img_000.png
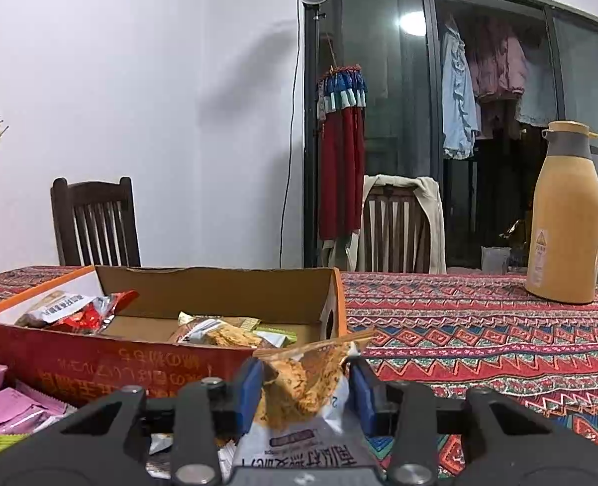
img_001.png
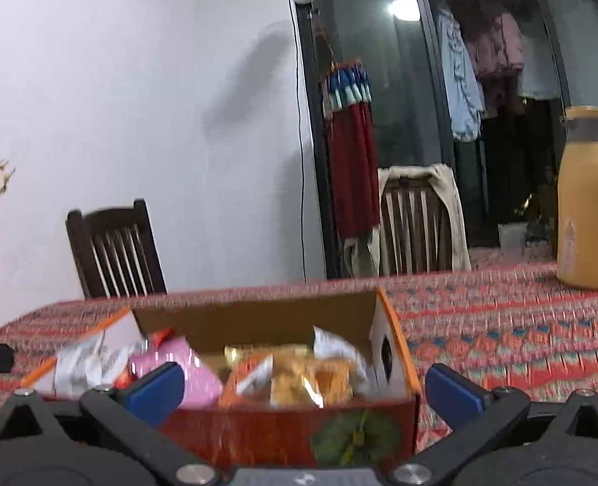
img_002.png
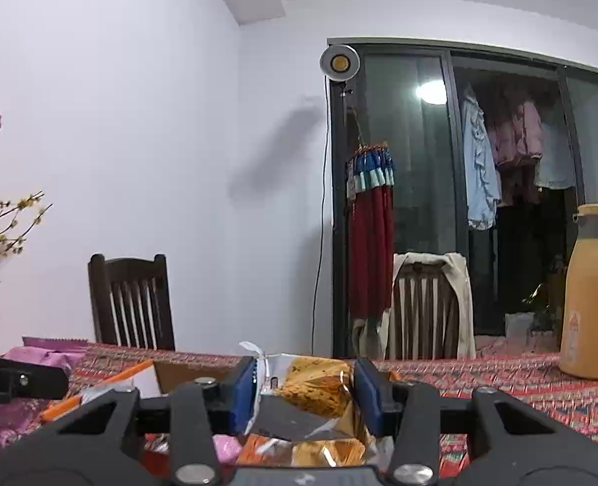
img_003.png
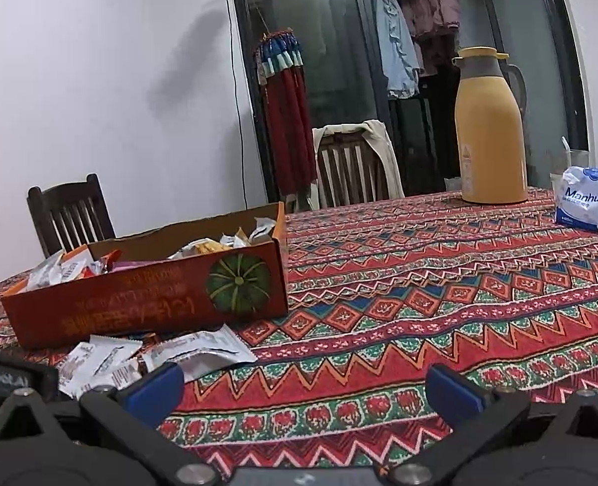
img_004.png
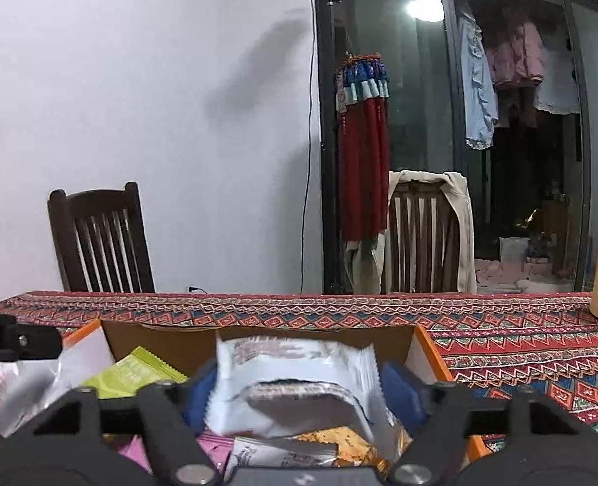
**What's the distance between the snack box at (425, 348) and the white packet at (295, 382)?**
~19.1 centimetres

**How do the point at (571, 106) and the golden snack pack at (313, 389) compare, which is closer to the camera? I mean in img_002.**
The golden snack pack at (313, 389)

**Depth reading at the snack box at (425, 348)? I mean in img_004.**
~27.4 centimetres

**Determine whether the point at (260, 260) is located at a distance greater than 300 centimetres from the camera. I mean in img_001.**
No

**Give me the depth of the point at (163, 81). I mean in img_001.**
~151.4 centimetres

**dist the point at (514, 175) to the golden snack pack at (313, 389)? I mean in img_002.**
~340.7 centimetres

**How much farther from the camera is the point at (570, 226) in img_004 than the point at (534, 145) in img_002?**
57.2 centimetres

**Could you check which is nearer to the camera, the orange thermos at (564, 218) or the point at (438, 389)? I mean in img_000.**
The point at (438, 389)

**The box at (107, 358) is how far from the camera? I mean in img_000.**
~21.8 centimetres

